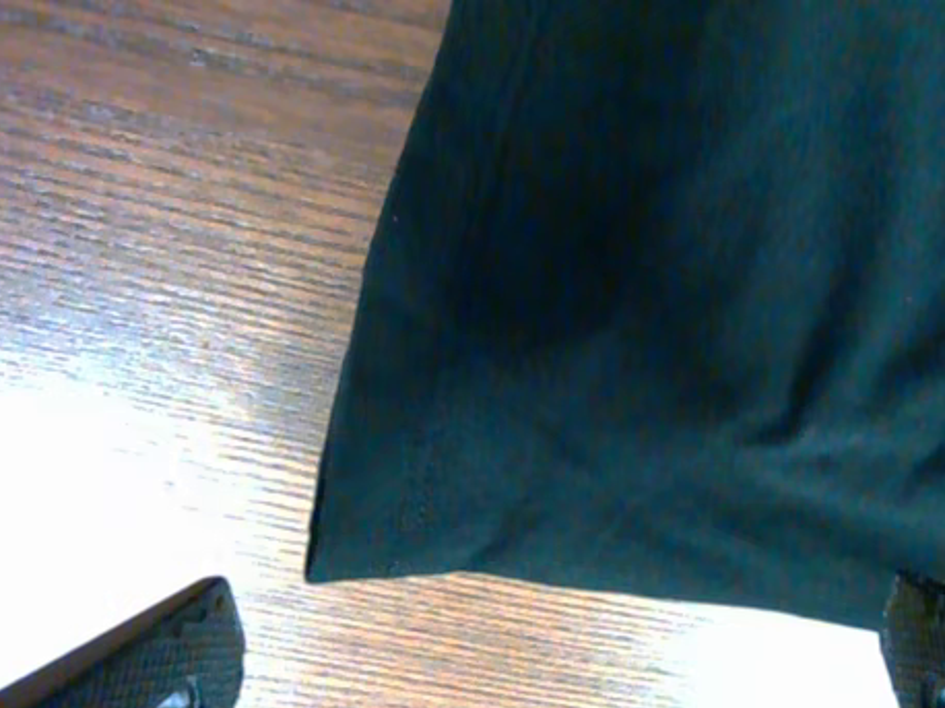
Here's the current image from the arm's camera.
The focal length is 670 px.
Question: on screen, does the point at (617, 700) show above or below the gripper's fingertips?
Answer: below

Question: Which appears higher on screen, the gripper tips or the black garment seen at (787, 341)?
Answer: the black garment seen at (787, 341)

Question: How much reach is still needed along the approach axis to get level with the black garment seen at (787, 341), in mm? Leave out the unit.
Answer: 33

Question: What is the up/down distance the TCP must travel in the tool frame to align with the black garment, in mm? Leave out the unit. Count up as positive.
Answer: 27

